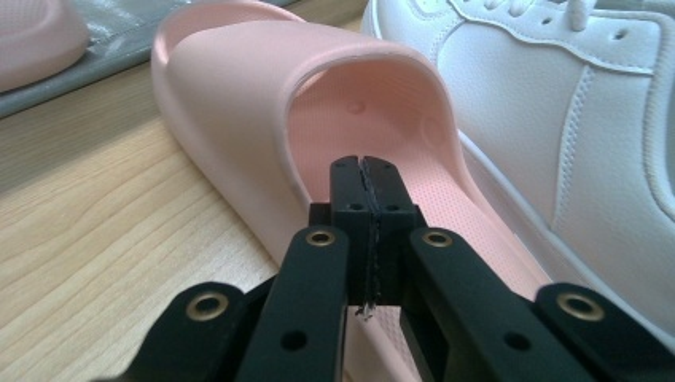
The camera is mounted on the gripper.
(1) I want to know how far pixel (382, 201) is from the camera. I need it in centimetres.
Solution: 8.8cm, roughly.
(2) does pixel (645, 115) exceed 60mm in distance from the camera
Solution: Yes.
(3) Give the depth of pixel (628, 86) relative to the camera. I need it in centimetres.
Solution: Maybe 11.8cm.
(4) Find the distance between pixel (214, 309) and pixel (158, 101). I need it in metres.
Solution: Best guess: 0.145m.
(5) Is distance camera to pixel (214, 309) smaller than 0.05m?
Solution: No.
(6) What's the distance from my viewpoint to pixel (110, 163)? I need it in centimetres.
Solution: Looks like 16.9cm.
